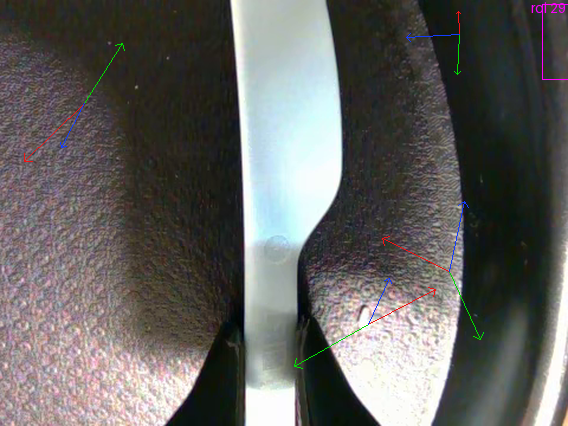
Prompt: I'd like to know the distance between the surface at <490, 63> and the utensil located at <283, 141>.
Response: 49 mm.

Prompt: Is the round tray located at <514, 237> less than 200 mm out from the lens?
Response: Yes.

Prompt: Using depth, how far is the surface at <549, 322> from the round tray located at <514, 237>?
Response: 21 mm.

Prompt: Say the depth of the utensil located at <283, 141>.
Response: 84 mm.

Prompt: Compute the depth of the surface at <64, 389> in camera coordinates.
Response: 102 mm.

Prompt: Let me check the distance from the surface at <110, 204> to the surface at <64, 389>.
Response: 55 mm.

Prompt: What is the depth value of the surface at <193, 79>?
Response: 80 mm.

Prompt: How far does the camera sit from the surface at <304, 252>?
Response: 90 mm.

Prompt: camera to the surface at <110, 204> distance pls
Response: 88 mm.

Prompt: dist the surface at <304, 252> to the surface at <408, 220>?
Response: 25 mm.

